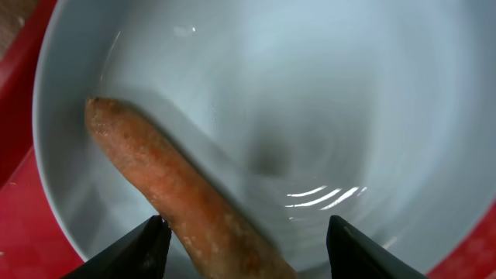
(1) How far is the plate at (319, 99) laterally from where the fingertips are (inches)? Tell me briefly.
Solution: 1.2 inches to the right.
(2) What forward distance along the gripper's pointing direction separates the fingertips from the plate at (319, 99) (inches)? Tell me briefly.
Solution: It's 1.4 inches.
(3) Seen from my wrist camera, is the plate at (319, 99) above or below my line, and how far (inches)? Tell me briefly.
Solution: Estimate: 1.6 inches up.
